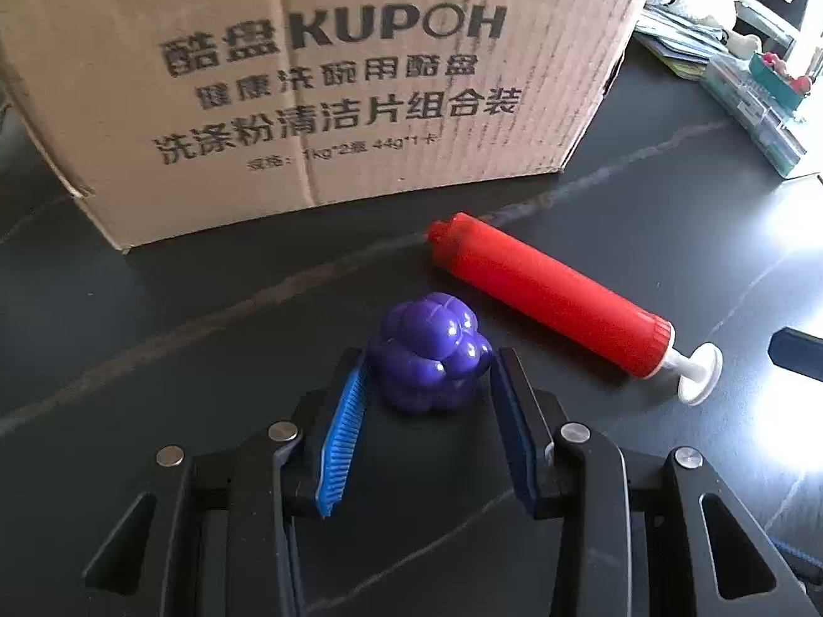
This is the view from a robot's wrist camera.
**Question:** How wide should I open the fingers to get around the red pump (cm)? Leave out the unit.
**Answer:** 2.3

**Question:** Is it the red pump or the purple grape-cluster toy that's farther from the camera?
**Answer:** red pump

